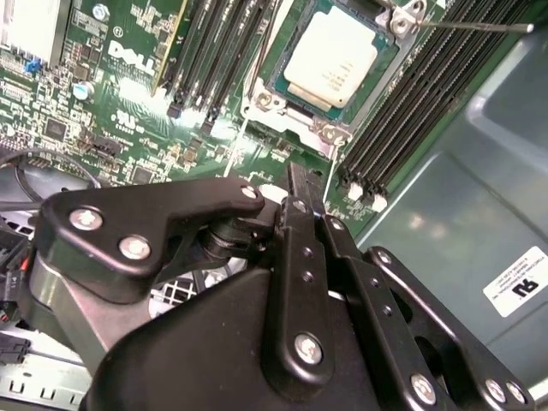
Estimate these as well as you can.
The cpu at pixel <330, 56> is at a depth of 18.6 centimetres.
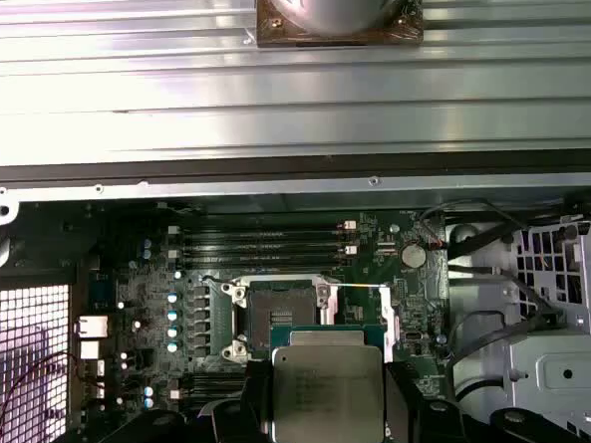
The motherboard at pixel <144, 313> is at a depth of 34.1 centimetres.
